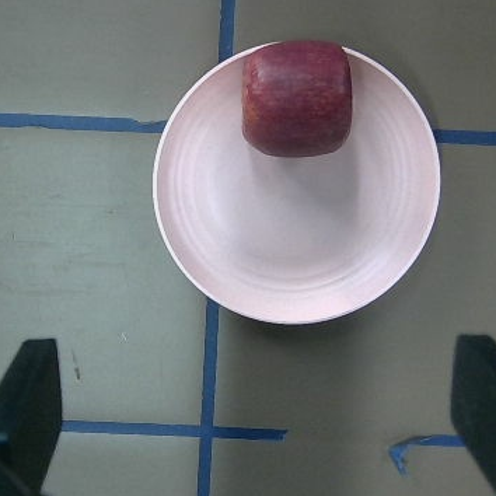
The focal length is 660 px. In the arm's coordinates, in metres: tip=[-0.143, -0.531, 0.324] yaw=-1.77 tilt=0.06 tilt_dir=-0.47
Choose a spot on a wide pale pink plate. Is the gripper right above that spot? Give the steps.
Wide pale pink plate: at (290, 240)
Where the gripper would land: (226, 185)
Gap right in the picture ≈ 0.046 m
Gap up in the picture ≈ -0.041 m
Picture right, in the arm's axes = (cos(yaw), sin(yaw)) = (cos(-1.77), sin(-1.77)) = (-0.198, -0.980)
Picture up, in the arm's axes = (-sin(yaw), cos(yaw)) = (0.980, -0.198)
Move = gap right · picture right + gap up · picture up = 0.046 · (-0.198, -0.980) + (-0.041) · (0.980, -0.198) = (-0.049, -0.037) m
Goal = tip + move = (-0.143, -0.531) + (-0.049, -0.037) = (-0.192, -0.568) m
Distance to move = √((-0.049)² + (-0.037)²) = 0.061 m
Lined up (within 0.02 m)? 0.061 ≥ 0.02, so no
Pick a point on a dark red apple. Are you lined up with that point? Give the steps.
Dark red apple: at (297, 81)
Where the gripper would land: (226, 185)
Gap right in the picture ≈ 0.041 m
Gap up in the picture ≈ 0.070 m
Picture right, in the arm's axes = (cos(yaw), sin(yaw)) = (cos(-1.77), sin(-1.77)) = (-0.198, -0.980)
Picture up, in the arm's axes = (-sin(yaw), cos(yaw)) = (0.980, -0.198)
Move = gap right · picture right + gap up · picture up = 0.041 · (-0.198, -0.980) + 0.070 · (0.980, -0.198) = (0.060, -0.054) m
Goal = tip + move = (-0.143, -0.531) + (0.060, -0.054) = (-0.083, -0.585) m
Distance to move = √(0.060² + (-0.054)²) = 0.081 m
Lined up (within 0.02 m)? 0.081 ≥ 0.02, so no
